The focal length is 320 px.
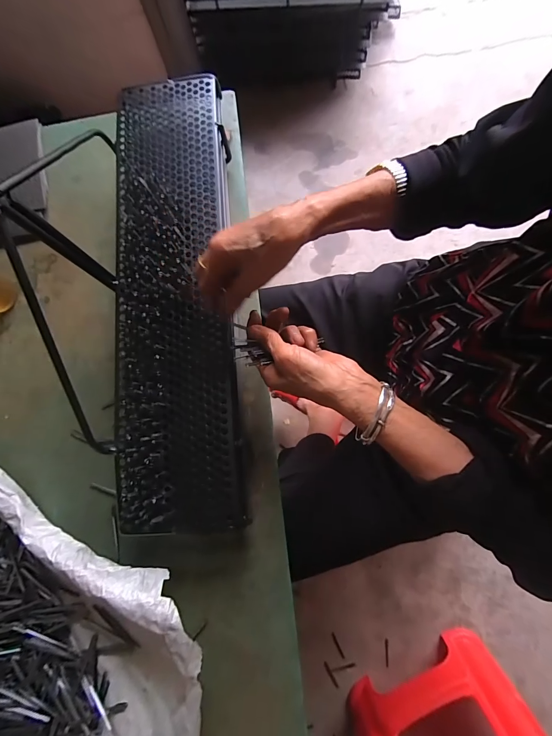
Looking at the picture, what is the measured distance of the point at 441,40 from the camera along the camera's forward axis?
1326mm

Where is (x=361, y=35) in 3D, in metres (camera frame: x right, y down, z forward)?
(0.285, -1.111, 1.079)

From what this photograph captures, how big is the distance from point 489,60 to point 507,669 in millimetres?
2079

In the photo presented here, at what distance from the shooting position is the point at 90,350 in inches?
18.83

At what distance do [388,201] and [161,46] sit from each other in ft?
4.142

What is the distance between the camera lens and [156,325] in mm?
386

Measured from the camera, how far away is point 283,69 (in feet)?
3.940

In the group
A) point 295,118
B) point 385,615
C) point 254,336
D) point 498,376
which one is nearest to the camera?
point 498,376

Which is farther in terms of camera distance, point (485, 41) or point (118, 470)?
point (485, 41)

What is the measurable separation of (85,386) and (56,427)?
70mm

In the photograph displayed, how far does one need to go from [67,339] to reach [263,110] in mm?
1375

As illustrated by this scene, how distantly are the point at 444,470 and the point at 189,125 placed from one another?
52.6 cm

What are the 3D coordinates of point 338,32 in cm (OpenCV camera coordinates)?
(20.4, -110.1, 106.1)

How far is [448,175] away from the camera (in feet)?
1.019

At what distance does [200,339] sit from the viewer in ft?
1.281

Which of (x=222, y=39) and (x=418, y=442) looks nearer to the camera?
(x=418, y=442)

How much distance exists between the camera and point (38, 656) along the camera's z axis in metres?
0.387

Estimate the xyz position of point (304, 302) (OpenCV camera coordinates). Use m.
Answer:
(0.049, -0.111, 0.549)

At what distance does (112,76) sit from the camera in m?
1.181

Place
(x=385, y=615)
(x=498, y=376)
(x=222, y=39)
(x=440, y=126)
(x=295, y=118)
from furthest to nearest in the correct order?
(x=295, y=118) → (x=440, y=126) → (x=222, y=39) → (x=385, y=615) → (x=498, y=376)

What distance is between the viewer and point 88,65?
113.2 cm

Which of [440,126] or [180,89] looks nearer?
[180,89]

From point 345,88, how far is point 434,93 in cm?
34.3
